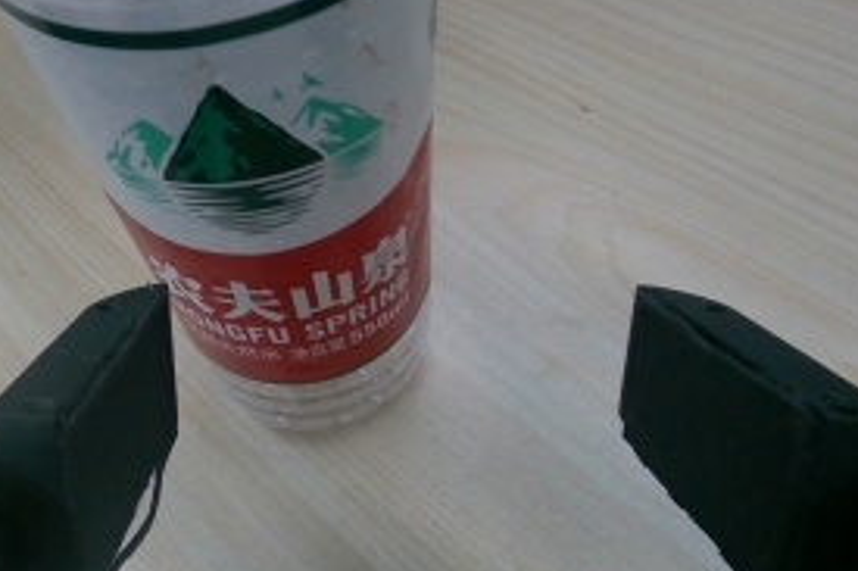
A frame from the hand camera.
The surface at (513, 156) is 0.0 cm above the work surface.
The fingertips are 7.0 cm off the work surface.
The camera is 16.6 cm above the work surface.
